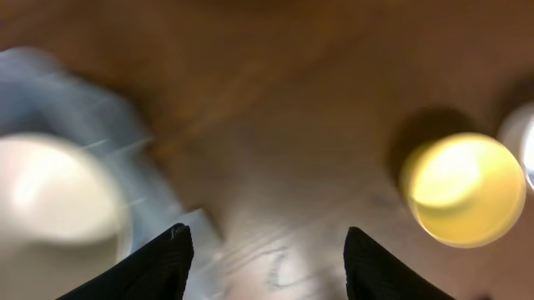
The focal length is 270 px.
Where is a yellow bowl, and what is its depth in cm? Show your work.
Location: (462, 177)
Endpoints: (446, 138), (486, 244)
Apparent size = √((486 − 446)² + (244 − 138)²) = 113 px
Real size ≈ 12.5 cm
Depth = focal length × real size / apparent size = 270 × 12.5 / 113 = 29.9 cm
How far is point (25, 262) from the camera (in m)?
0.276
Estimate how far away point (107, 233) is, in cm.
31.4
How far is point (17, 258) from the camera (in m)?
0.275
